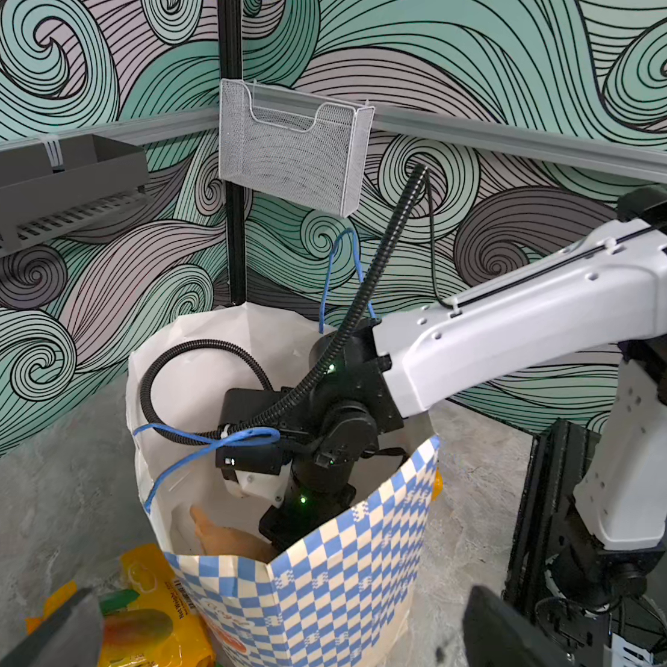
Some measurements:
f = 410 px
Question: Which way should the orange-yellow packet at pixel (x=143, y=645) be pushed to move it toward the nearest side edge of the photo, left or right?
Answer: left

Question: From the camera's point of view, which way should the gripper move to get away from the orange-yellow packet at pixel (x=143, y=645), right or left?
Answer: right

